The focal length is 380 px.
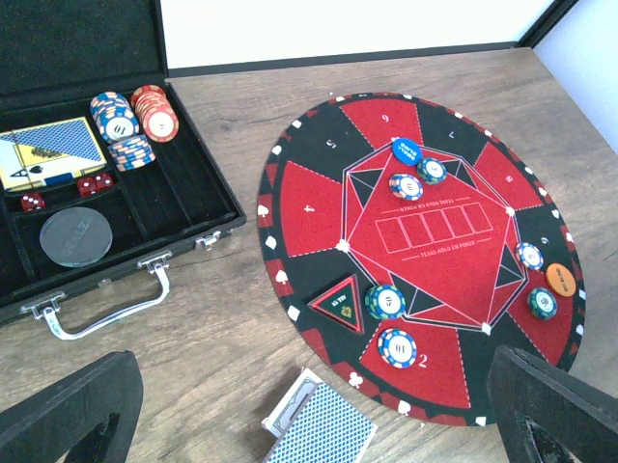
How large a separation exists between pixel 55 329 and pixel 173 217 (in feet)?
0.484

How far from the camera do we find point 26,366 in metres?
0.317

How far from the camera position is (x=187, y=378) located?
0.349 m

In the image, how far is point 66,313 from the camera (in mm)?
343

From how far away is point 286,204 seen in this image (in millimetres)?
461

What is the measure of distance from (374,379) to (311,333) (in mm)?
82

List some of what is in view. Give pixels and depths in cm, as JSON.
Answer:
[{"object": "blue-backed card deck", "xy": [323, 424], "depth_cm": 33.0}, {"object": "blue disc", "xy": [407, 149], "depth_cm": 55.7}, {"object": "triangular green marker", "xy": [340, 303], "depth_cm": 42.1}, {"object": "orange disc", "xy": [560, 280], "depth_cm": 53.6}]

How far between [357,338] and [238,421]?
0.148 m

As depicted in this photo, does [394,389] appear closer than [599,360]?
Yes

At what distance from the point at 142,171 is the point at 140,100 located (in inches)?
3.22

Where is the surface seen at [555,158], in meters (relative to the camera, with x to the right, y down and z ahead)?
(0.435, -0.136, 0.671)

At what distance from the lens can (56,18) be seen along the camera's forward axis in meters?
0.356

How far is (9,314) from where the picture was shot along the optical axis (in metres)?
0.304

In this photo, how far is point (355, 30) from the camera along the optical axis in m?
0.607

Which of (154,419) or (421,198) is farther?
(421,198)

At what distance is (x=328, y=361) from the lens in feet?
1.287

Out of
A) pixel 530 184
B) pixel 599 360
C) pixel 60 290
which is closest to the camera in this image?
pixel 60 290

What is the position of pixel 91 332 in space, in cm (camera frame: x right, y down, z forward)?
(-20.2, 8.9, 34.2)
